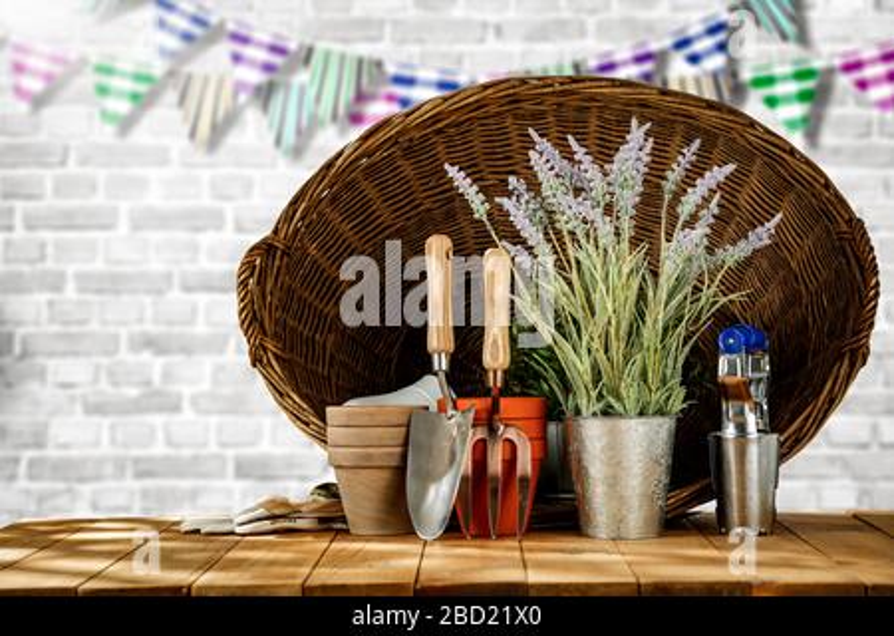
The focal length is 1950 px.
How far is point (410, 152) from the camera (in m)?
2.143
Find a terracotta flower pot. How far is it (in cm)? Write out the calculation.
Position in the image: (537, 438)
Edge pixels: (489, 535), (517, 398)
Size in pixels = sqrt((517 - 489)^2 + (535 - 398)^2) = 140 px
Real size: about 13.9 cm
Distance = focal length * real size / size in pixels = 1950 * 13.9 / 140 = 193.6 cm
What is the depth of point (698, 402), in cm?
216.9
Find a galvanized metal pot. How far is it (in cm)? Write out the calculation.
Position in the image: (620, 474)
Edge pixels: (618, 418), (622, 537)
Size in pixels = sqrt((622 - 618)^2 + (537 - 418)^2) = 119 px
Real size: about 11.6 cm
Distance = focal length * real size / size in pixels = 1950 * 11.6 / 119 = 190.1 cm
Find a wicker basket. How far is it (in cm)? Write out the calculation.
Position in the image: (495, 150)
Edge pixels: (257, 245), (871, 257)
Size in pixels = sqrt((871 - 257)^2 + (257 - 245)^2) = 614 px
Real size: about 66.5 cm
Distance = focal length * real size / size in pixels = 1950 * 66.5 / 614 = 211.2 cm
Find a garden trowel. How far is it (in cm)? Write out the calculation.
Position in the image: (432, 426)
Edge pixels: (432, 537), (444, 239)
Size in pixels = sqrt((444 - 432)^2 + (537 - 239)^2) = 298 px
Real size: about 29.0 cm
Distance = focal length * real size / size in pixels = 1950 * 29.0 / 298 = 189.8 cm
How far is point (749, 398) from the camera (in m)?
1.925
